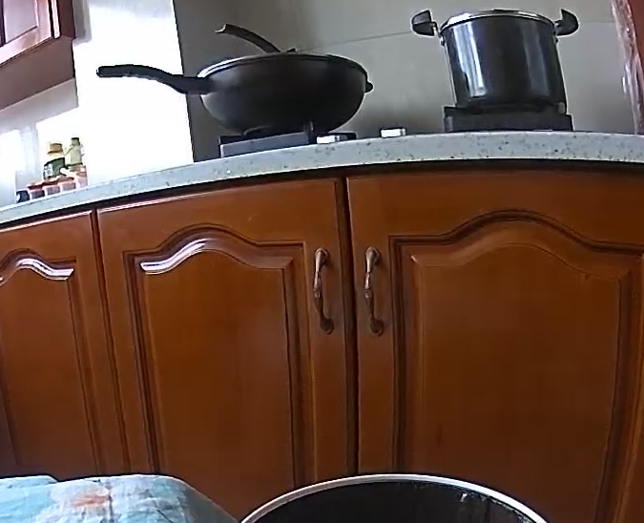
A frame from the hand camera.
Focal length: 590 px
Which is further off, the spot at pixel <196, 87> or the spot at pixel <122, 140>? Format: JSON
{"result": "spot at pixel <122, 140>"}
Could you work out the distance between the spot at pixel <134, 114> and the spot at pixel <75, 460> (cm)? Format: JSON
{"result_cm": 77.1}
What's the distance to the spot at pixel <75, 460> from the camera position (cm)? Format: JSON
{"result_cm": 104.4}
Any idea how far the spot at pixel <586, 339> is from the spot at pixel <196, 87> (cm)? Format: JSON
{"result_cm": 73.9}
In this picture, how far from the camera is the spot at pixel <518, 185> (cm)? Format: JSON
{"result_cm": 66.9}
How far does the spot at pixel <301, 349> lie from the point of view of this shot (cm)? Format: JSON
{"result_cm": 80.9}
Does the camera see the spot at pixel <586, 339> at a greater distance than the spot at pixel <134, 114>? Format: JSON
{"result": false}
